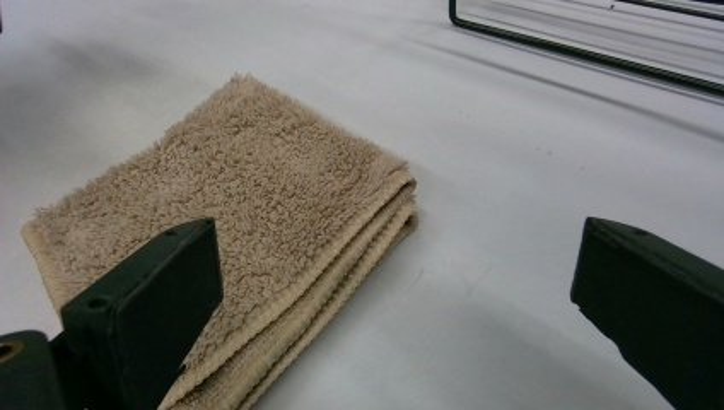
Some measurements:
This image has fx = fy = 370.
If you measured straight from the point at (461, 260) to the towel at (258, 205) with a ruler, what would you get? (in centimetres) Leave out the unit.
8.3
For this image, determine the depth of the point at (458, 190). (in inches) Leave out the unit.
6.3
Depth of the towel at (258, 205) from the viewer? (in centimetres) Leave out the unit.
14.9
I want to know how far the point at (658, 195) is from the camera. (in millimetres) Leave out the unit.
143
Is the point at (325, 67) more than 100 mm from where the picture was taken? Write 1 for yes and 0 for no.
1
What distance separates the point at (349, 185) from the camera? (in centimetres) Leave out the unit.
14.6
